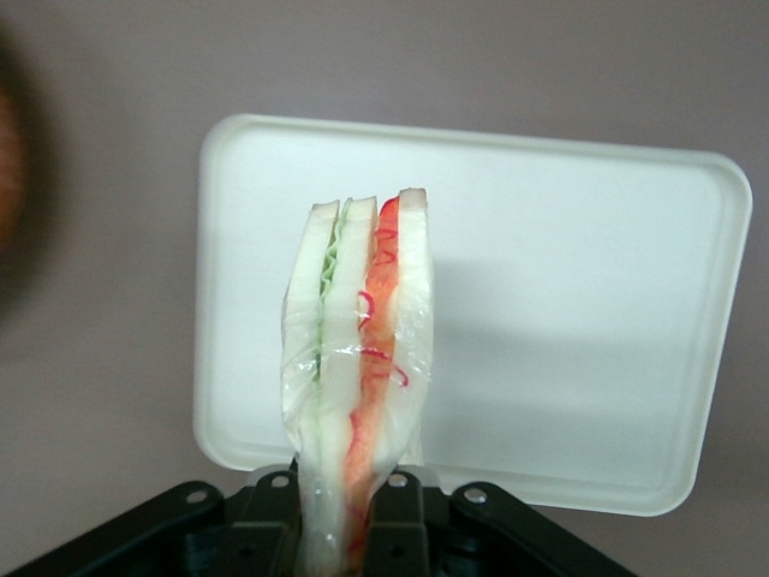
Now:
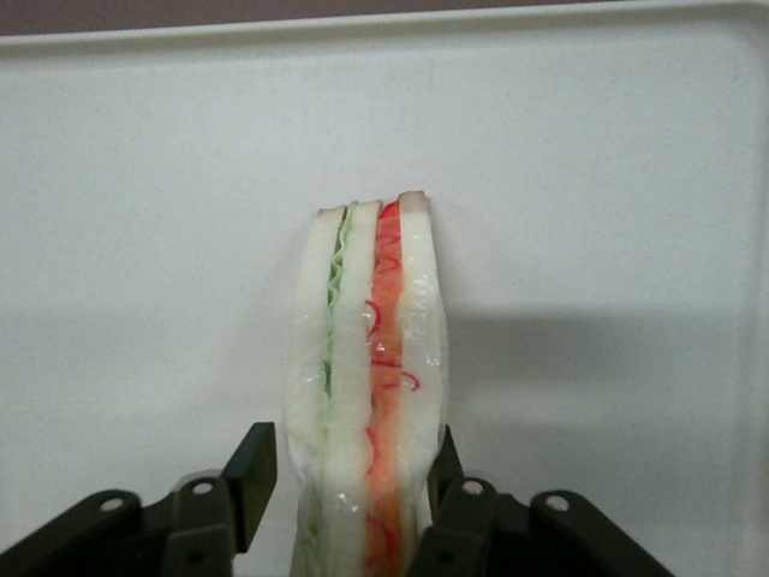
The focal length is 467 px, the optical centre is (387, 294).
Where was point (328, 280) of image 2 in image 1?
moved
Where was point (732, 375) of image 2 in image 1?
[682, 363]
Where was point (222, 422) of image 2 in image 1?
hidden
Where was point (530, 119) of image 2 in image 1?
[586, 201]
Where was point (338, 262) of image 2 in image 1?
moved
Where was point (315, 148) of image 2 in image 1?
[457, 201]
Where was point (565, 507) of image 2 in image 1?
on the gripper
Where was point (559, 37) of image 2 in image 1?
[609, 157]
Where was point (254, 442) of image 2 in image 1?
on the gripper
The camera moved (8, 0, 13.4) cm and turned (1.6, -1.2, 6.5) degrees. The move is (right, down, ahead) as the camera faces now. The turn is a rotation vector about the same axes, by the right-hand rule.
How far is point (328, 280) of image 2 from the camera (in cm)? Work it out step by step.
Match in image 1: it moved, so can't triangulate
Depth by eye ~ 16.3 cm
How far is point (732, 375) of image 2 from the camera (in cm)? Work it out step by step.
Match in image 1: (682, 363)
Lens distortion: small
Corrected for the turn = (682, 363) rotated by (-1.6, 1.2, -6.5) degrees = (704, 342)
Shift in y = 342 - 375 = -33 px
Pixels from centre = 342 - 294 = 48 px
Depth = (focal length * move down - pixels from centre * move ahead) / shift = (467 * 0 - 48 * 13.4) / (-33) = (0 - 643.2) / (-33) = -643.2 / (-33) = 19.5 cm
